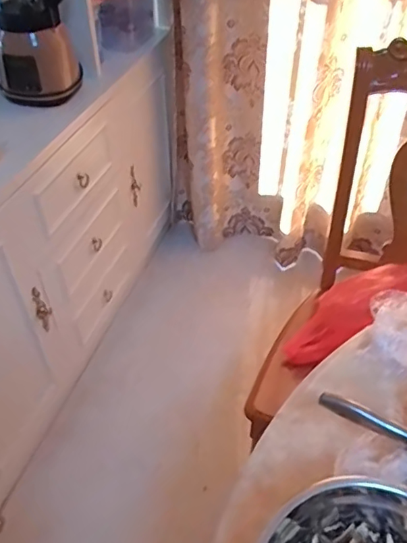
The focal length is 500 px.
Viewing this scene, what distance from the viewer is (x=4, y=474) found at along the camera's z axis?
1296 mm

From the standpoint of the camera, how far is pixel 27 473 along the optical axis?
54.02 inches

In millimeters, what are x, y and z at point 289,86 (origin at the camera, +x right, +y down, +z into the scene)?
(268, -579, 1525)

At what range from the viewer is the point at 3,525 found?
4.280ft

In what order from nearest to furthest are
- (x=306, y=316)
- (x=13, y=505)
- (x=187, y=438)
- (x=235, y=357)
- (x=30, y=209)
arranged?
(x=30, y=209) → (x=306, y=316) → (x=13, y=505) → (x=187, y=438) → (x=235, y=357)

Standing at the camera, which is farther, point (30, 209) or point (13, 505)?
point (13, 505)

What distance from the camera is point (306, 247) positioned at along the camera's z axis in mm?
1944

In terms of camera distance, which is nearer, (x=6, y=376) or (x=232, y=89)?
(x=6, y=376)

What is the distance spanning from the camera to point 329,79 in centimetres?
140.7

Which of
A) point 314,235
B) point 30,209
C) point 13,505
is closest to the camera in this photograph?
point 30,209

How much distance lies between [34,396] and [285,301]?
1.022 metres

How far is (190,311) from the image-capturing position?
1755 millimetres

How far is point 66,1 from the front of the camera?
111.1 cm

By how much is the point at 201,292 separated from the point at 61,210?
2.426 feet

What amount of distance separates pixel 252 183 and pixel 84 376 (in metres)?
0.895

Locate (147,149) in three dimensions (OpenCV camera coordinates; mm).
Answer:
(-188, -410, 1650)

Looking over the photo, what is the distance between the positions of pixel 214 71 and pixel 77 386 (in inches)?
41.59

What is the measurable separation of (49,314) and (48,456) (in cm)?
44.9

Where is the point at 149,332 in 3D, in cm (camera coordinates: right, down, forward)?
(-18.2, 20.6, 170.1)

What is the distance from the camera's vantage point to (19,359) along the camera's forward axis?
1286mm

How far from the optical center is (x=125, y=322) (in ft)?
5.698

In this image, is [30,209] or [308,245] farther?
[308,245]

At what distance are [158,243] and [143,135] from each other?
0.514 m
